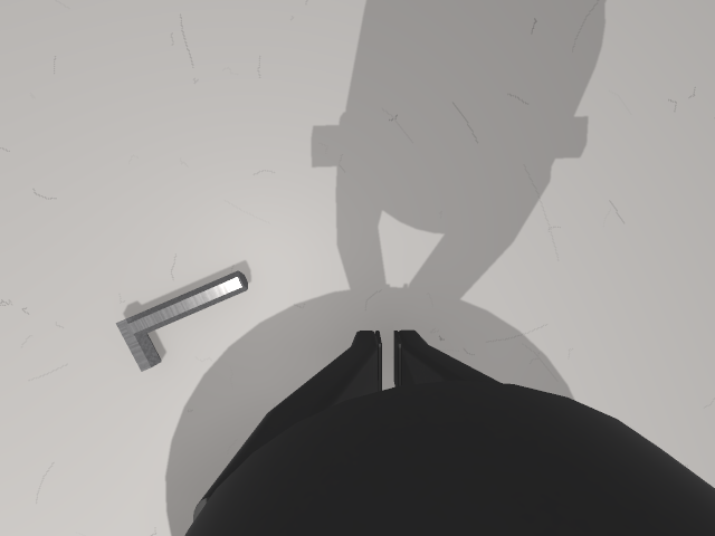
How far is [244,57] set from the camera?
128mm

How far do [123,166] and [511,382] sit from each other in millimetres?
177

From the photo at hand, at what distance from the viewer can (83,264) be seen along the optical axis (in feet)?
0.443

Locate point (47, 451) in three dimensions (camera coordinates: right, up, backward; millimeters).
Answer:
(-129, -76, -144)

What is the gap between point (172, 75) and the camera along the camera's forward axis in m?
0.128

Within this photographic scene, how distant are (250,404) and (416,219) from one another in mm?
102

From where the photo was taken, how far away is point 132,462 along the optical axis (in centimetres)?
14.5

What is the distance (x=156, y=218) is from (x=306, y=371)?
0.084 meters

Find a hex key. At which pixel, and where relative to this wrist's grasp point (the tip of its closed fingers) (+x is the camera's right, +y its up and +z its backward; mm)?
(174, 313), offset (-80, 17, 3)

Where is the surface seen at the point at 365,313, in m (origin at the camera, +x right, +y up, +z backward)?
(0.003, -0.018, -0.140)

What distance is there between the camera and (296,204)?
0.441 ft

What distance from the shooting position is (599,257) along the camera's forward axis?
14.0 cm

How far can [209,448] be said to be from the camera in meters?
0.145

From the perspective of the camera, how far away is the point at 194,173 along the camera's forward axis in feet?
0.433

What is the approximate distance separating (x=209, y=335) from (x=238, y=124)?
0.274ft
